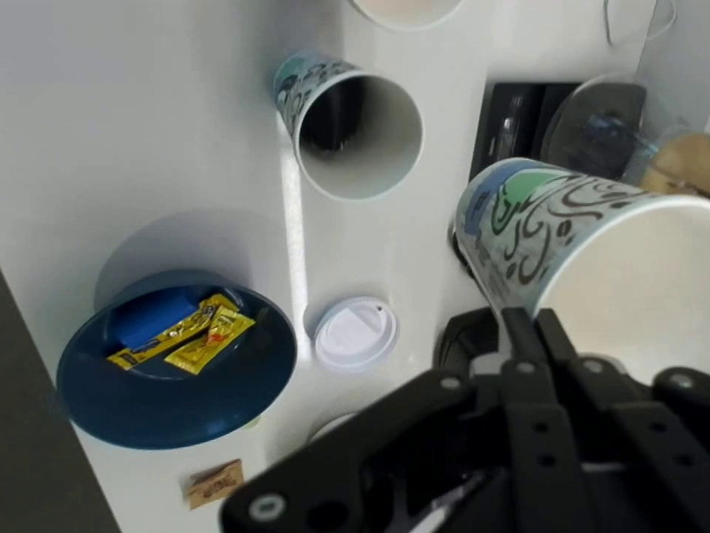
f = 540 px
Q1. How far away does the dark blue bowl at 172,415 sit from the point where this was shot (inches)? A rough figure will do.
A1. 19 inches

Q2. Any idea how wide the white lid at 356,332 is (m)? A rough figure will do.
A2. 0.09 metres

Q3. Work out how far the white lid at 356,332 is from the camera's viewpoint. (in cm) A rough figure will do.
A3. 59 centimetres

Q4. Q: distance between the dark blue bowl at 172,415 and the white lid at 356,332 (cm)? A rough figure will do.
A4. 19 centimetres

